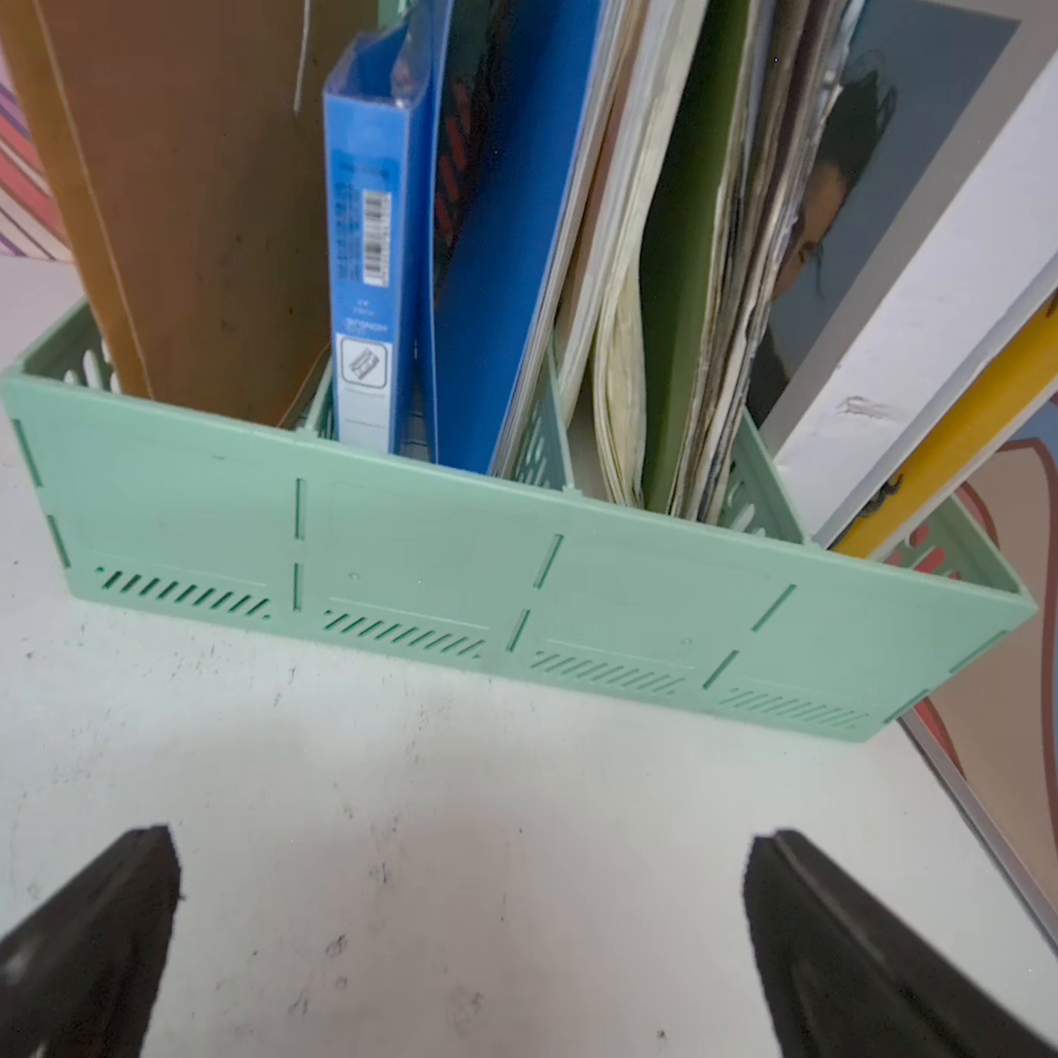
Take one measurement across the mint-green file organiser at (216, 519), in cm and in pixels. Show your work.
True size ≈ 32.5 cm
Edge pixels: (19, 437), (1020, 623)
Apparent size = sqrt((1020 - 19)^2 + (623 - 437)^2) = 1018 px
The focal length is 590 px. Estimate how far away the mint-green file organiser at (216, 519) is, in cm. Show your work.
Distance from the camera = focal length * true size / apparent size = 590 * 32.5 / 1018 = 18.8 cm
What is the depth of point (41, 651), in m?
0.200
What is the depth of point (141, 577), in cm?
20.8
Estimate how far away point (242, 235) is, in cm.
21.1
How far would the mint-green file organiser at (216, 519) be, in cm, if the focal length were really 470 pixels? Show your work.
Distance from the camera = focal length * true size / apparent size = 470 * 32.5 / 1018 = 15.0 cm
